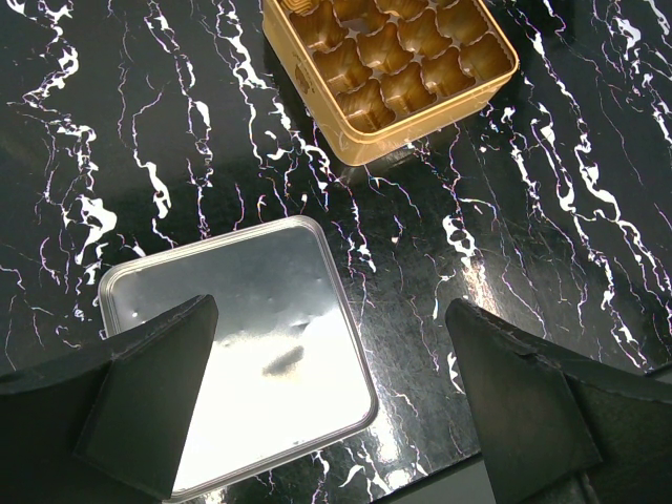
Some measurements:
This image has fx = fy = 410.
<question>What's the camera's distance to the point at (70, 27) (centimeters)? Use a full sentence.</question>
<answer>Measured from the camera, the point at (70, 27) is 36.9 cm away.</answer>
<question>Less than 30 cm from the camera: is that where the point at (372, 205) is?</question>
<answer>No.</answer>
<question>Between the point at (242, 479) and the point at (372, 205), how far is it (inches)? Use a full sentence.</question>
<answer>The estimated distance from the point at (242, 479) to the point at (372, 205) is 9.8 in.</answer>
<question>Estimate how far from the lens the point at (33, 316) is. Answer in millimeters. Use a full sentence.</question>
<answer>The range from the camera to the point at (33, 316) is 313 mm.</answer>
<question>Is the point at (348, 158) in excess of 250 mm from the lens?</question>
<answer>Yes.</answer>
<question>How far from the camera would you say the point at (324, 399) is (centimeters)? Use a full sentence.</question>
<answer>Relative to the camera, the point at (324, 399) sits at a depth of 33.4 cm.</answer>
